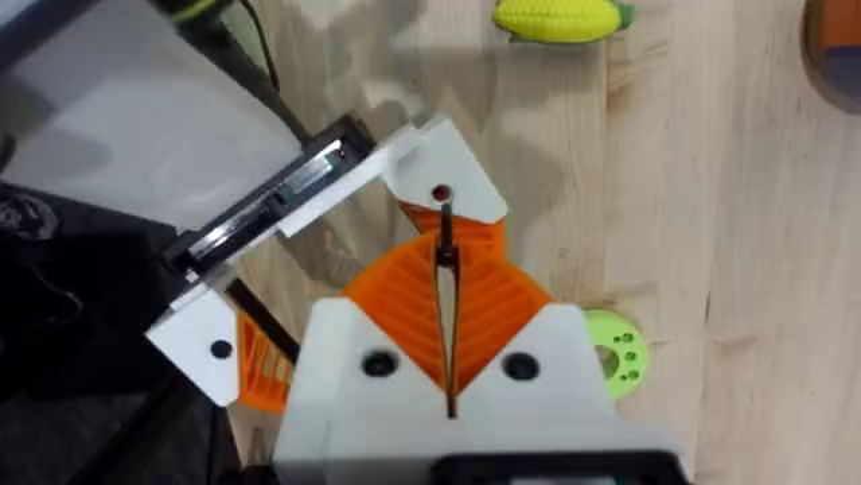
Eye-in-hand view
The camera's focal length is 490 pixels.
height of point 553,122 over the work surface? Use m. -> approx. 0.000 m
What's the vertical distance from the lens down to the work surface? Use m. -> approx. 0.396 m
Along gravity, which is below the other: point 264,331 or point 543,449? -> point 264,331
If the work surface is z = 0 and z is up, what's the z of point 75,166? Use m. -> approx. 0.263 m
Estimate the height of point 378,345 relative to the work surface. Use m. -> approx. 0.309 m
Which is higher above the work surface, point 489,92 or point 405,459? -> point 405,459
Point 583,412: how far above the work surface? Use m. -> approx. 0.325 m
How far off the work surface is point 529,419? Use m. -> approx. 0.327 m
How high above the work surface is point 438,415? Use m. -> approx. 0.326 m
